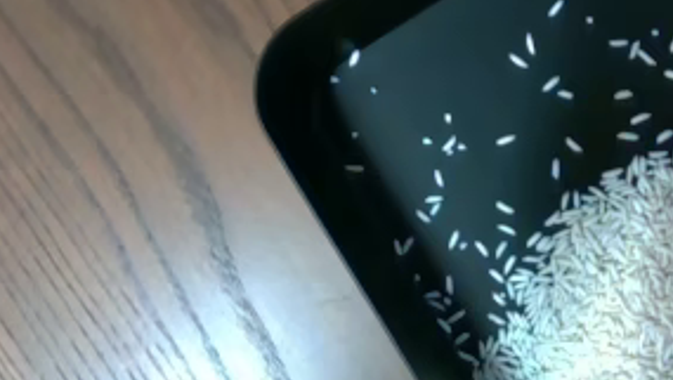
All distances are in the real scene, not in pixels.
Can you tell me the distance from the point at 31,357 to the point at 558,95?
0.21 metres

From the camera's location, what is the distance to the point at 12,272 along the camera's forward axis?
0.962ft

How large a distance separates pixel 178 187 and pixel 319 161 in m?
0.06

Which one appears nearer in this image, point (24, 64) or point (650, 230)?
point (650, 230)

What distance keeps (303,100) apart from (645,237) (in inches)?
4.84

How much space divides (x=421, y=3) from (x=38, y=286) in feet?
0.57

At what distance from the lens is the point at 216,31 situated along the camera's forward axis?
278 millimetres

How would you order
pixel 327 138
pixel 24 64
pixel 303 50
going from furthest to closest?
pixel 24 64 → pixel 327 138 → pixel 303 50

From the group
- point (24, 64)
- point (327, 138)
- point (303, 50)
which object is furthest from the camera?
point (24, 64)

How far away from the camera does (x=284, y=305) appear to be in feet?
0.90

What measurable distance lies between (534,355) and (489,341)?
0.052 feet

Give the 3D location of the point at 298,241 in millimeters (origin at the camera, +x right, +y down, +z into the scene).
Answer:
(-13, 19, 274)

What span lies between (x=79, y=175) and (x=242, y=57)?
2.91 inches

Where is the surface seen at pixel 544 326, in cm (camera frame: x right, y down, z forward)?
(7.1, 4.6, 25.4)

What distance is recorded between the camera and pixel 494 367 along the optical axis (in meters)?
0.26

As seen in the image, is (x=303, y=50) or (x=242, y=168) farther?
(x=242, y=168)

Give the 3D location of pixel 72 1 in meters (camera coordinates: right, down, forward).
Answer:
(-0.094, -0.068, 0.288)

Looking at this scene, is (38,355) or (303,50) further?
(38,355)

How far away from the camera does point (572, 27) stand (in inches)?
9.89

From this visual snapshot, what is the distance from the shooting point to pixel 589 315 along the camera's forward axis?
250 millimetres

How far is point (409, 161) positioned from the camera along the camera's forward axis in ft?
0.86

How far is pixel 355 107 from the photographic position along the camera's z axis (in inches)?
10.48

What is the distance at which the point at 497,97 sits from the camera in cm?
25.6
